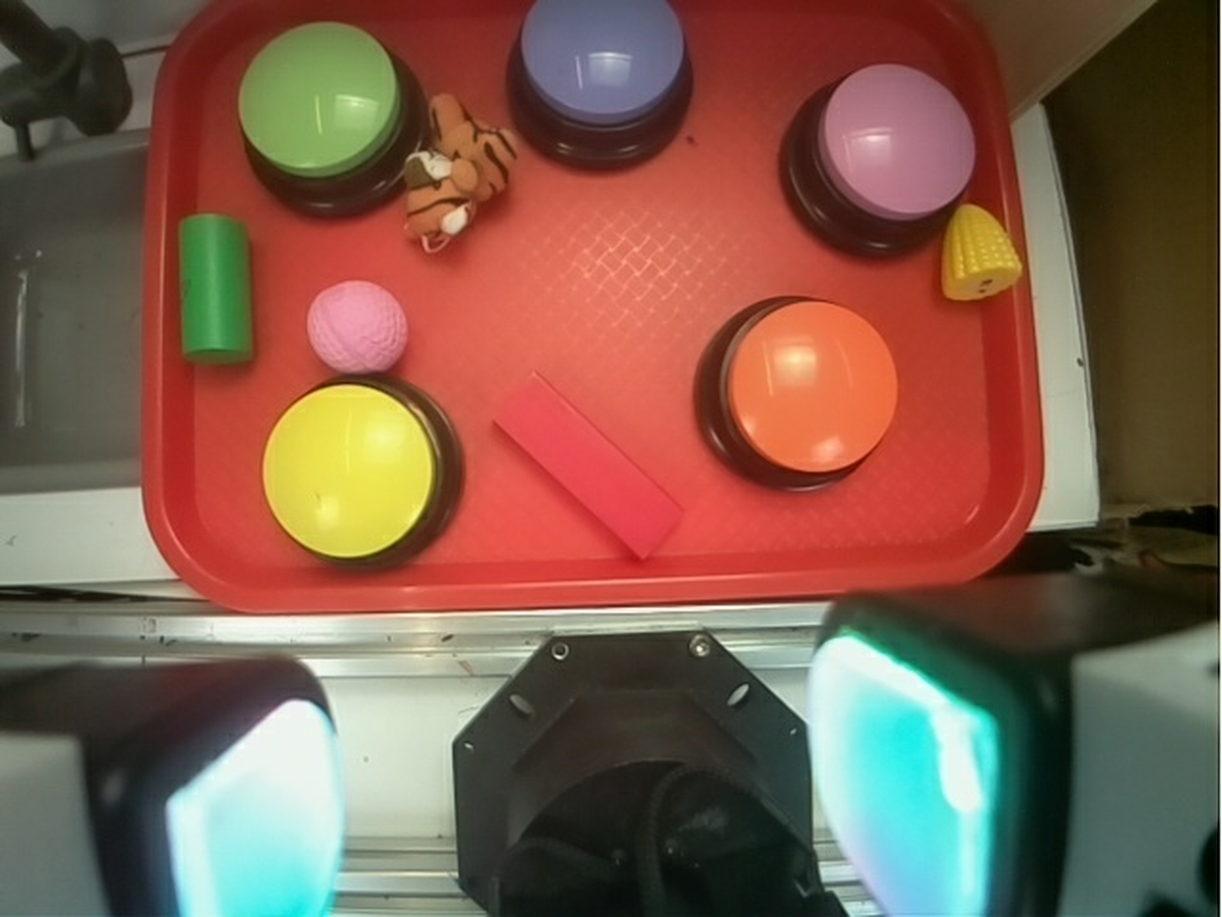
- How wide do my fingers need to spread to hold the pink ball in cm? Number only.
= 4.1
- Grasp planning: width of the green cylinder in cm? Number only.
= 2.9
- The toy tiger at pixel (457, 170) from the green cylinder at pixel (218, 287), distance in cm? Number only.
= 11.7
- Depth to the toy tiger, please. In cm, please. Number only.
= 26.2
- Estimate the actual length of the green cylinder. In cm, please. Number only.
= 6.5
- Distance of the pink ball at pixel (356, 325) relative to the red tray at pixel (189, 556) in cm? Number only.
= 13.3
